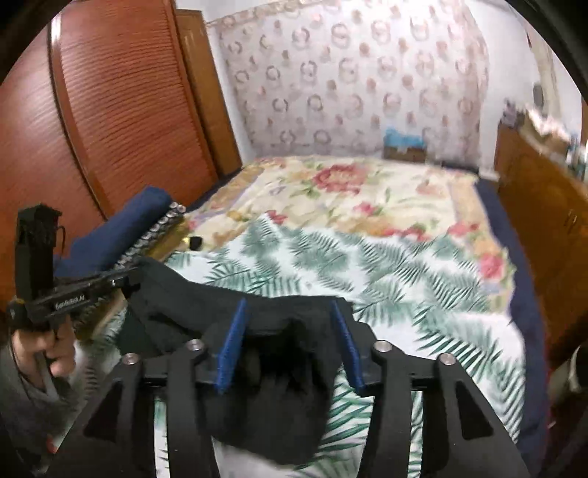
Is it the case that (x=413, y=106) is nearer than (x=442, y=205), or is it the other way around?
(x=442, y=205)

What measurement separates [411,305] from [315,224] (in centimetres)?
59.9

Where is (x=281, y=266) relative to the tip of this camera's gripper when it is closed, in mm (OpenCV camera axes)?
(-17, 27, 491)

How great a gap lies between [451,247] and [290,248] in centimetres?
46.3

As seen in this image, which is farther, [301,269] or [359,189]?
[359,189]

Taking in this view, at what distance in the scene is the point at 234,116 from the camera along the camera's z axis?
74.00 inches

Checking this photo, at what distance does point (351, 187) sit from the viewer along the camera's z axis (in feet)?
3.14

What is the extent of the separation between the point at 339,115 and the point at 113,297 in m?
1.86

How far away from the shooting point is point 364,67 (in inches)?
48.86

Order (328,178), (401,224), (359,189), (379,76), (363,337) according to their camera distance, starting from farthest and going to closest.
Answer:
(379,76) → (328,178) → (359,189) → (401,224) → (363,337)

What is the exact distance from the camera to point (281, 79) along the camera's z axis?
1.52 meters

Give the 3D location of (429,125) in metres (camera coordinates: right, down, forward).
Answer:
(1.081, -0.902, 1.310)

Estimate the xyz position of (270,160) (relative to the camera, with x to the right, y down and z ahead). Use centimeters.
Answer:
(-10.4, -51.0, 132.6)

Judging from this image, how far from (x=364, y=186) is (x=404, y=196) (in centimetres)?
18.6

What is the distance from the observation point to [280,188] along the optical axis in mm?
1055

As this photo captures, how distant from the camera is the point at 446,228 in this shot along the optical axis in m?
0.65

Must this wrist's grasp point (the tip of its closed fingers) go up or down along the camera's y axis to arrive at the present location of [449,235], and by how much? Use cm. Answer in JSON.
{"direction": "up", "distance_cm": 6.4}

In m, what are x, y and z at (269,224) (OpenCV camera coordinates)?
(-0.063, -0.065, 0.787)

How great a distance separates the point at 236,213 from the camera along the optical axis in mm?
918

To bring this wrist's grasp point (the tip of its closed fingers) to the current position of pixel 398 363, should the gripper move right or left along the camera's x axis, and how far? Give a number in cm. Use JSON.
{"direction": "right", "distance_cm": 3.8}

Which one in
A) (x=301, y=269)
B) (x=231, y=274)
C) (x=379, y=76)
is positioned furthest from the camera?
(x=379, y=76)

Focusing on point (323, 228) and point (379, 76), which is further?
point (379, 76)

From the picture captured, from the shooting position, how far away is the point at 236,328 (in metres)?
0.10

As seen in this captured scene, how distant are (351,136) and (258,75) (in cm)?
96.3

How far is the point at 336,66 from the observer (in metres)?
1.31

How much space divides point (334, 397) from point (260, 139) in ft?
7.15

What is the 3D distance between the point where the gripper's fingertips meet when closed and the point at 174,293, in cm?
12.7
